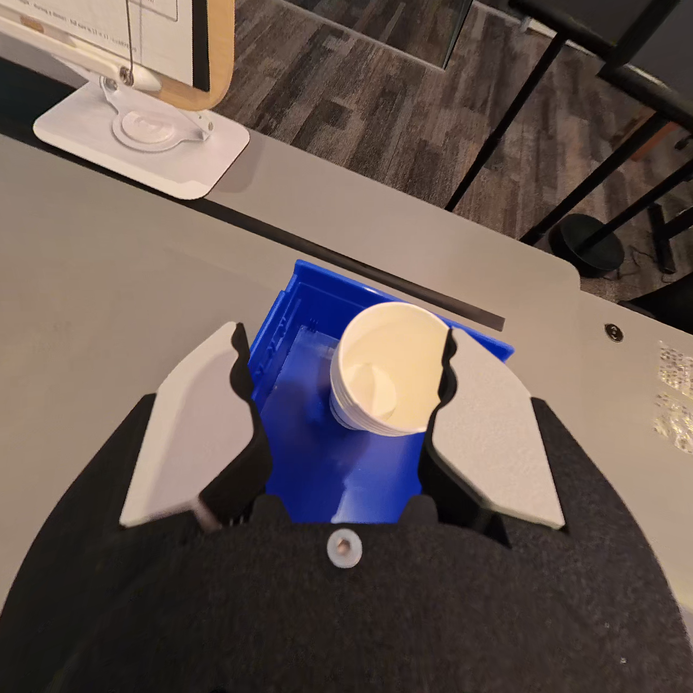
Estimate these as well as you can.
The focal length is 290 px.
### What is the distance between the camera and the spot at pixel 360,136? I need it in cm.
I'd say 160.0 cm.

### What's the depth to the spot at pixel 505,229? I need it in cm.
It's about 154.5 cm away.

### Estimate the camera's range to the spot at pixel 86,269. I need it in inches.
Maybe 12.5 in.

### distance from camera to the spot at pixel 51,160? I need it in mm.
Approximately 356 mm.

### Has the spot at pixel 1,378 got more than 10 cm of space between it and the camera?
yes

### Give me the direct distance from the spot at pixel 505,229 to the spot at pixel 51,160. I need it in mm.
About 1738 mm.

